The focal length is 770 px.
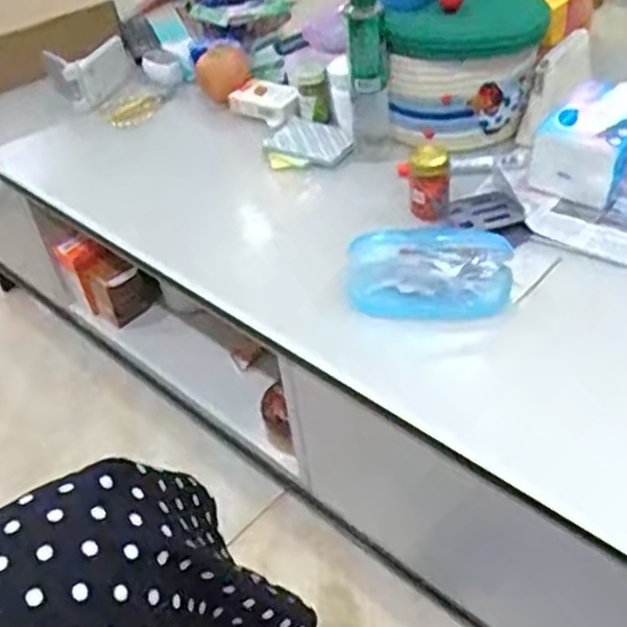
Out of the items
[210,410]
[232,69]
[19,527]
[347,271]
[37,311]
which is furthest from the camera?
[37,311]

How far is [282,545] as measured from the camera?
1057 mm

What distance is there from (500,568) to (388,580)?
0.154 meters

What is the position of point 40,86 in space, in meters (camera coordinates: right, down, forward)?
(-0.445, -0.370, 1.251)

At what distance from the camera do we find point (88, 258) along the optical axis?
1110 millimetres

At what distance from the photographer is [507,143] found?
3.049 feet

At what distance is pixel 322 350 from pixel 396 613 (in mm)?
411

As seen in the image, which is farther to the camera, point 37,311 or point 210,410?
point 37,311

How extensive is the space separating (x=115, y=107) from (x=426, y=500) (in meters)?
0.747

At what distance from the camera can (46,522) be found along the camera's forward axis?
0.424m

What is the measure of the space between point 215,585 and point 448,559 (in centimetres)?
63.2

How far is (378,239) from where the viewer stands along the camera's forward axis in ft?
2.357

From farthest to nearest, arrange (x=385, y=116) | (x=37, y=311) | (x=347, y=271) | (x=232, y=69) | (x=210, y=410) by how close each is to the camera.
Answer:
(x=37, y=311), (x=232, y=69), (x=210, y=410), (x=385, y=116), (x=347, y=271)

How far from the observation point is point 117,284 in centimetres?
110.2

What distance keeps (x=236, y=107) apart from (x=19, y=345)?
62.9cm

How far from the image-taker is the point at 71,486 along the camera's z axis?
450mm

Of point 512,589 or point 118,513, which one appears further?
point 512,589

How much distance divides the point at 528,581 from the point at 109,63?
37.21 inches

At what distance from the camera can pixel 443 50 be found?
897mm

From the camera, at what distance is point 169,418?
4.159 ft

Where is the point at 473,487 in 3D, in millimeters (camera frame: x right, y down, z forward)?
(215, 234, 1039)

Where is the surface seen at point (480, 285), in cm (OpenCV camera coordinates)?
(15.2, -2.6, 69.7)
